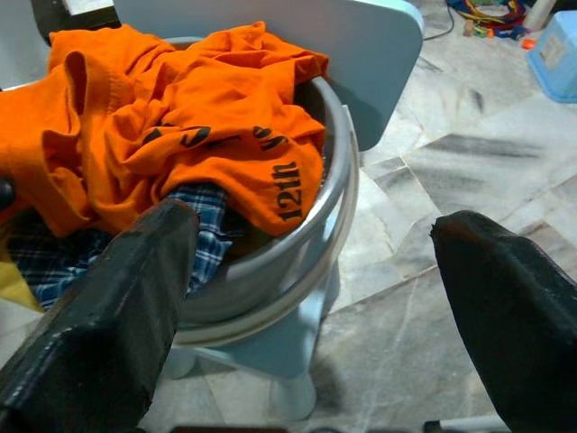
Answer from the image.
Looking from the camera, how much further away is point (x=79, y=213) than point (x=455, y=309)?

around 148 millimetres

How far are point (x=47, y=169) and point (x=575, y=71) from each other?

around 1478 millimetres

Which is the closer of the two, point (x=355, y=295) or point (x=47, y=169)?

point (x=47, y=169)

